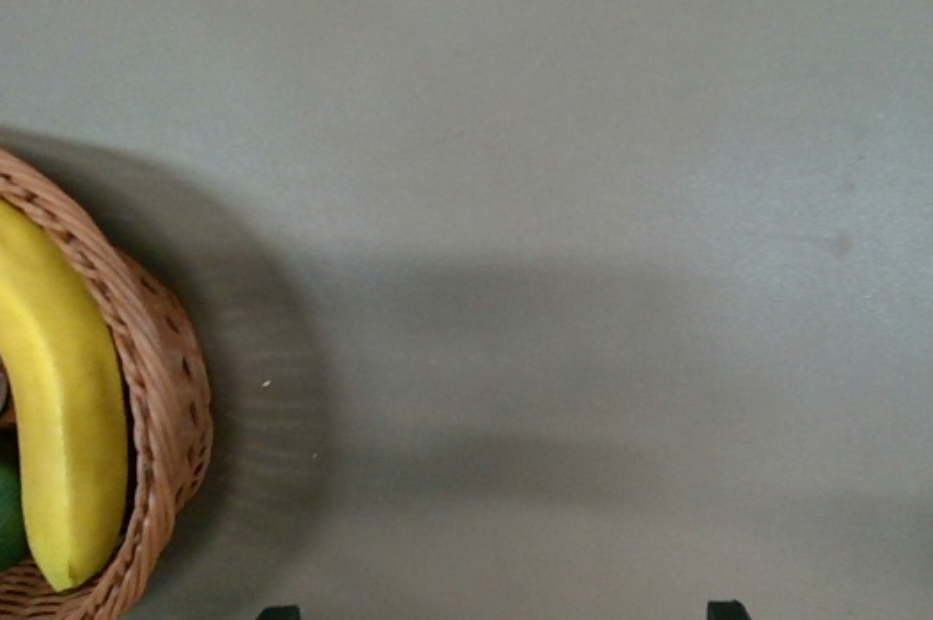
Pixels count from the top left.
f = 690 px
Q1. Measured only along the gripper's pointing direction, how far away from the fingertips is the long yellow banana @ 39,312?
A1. ~5.2 inches

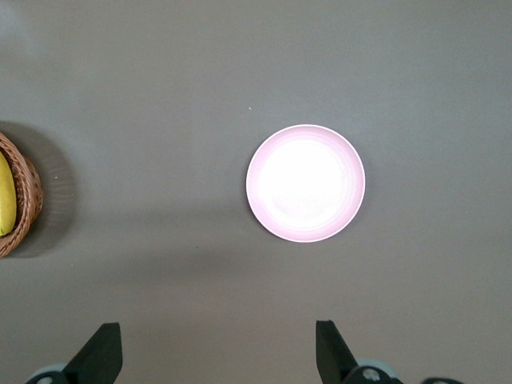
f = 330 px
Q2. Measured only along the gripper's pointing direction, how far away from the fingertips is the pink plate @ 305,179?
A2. ~16.3 inches

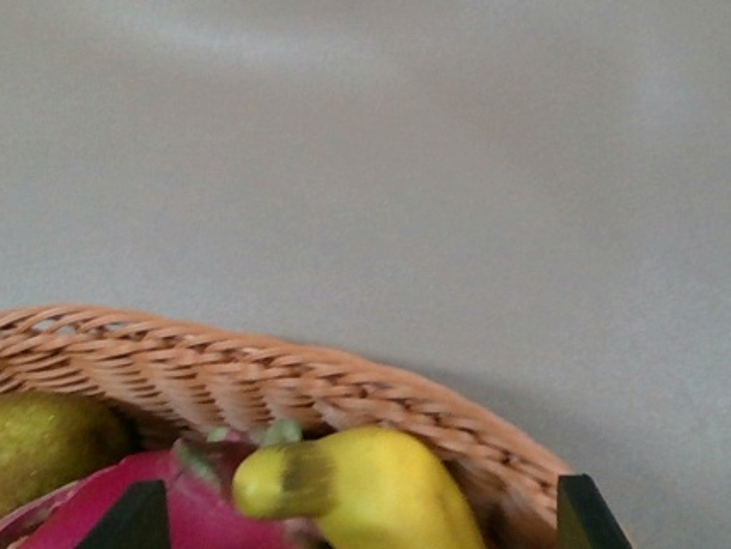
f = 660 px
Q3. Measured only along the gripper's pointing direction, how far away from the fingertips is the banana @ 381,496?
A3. ~0.7 inches

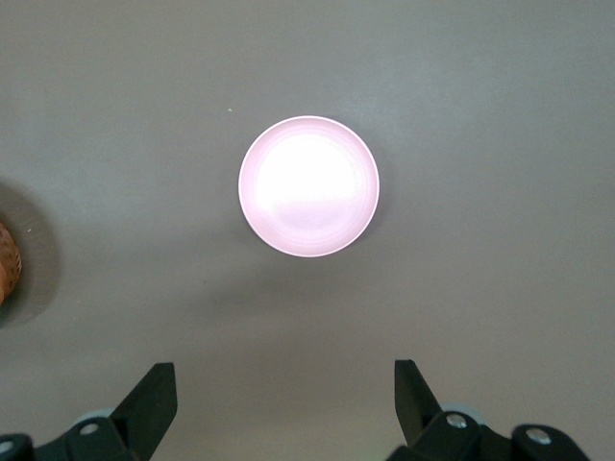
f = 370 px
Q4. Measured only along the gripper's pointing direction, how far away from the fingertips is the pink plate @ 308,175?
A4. ~15.2 inches

